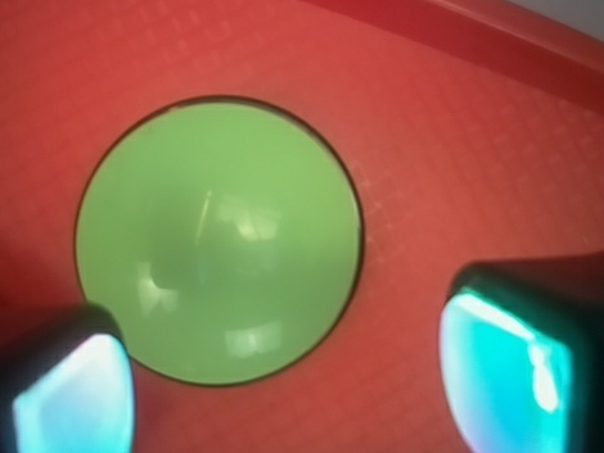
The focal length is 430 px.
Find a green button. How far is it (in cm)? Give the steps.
Location: (219, 239)
Edges: (134, 129), (309, 351)
Size in the image = sqrt((309 - 134)^2 + (351 - 129)^2) = 283 px
Real size: about 7.1 cm
Depth = focal length * real size / size in the image = 430 * 7.1 / 283 = 10.8 cm
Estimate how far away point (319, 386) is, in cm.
13.8
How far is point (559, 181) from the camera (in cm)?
15.4
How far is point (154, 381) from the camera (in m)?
0.13
